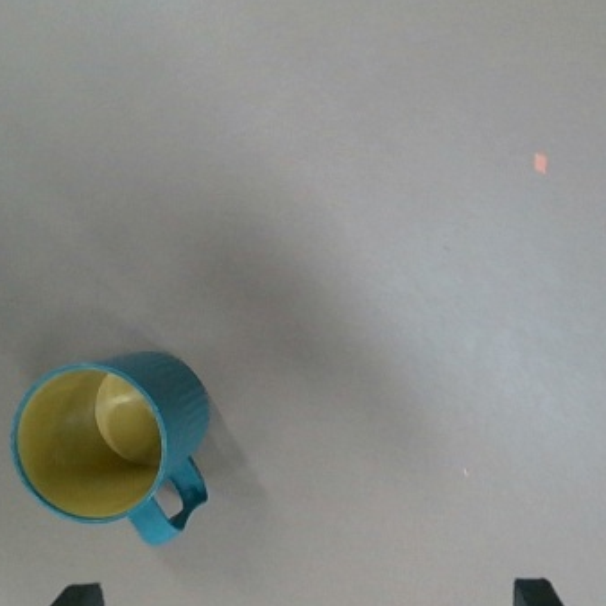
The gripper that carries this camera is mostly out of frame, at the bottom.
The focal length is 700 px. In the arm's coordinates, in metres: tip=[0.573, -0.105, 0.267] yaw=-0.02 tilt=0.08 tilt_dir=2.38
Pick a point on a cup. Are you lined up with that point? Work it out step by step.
Cup: pixel (110, 431)
Spot straight below the gripper: (360, 409)
Offset right in the picture ≈ -0.159 m
Offset up in the picture ≈ -0.013 m
Picture right, in the arm's axes = (cos(yaw), sin(yaw)) = (cos(-0.02), sin(-0.02)) = (1.000, -0.020)
Picture up, in the arm's axes = (-sin(yaw), cos(yaw)) = (0.020, 1.000)
Move = offset right × picture right + offset up × picture up = -0.159 × (1.000, -0.020) + (-0.013) × (0.020, 1.000) = (-0.159, -0.010) m
Goal = tip + move = (0.573, -0.105) + (-0.159, -0.010) = (0.414, -0.115) m
Length of the move = √((-0.159)² + (-0.010)²) = 0.159 m
Lined up (within 0.02 m)? 0.159 ≥ 0.02, so no
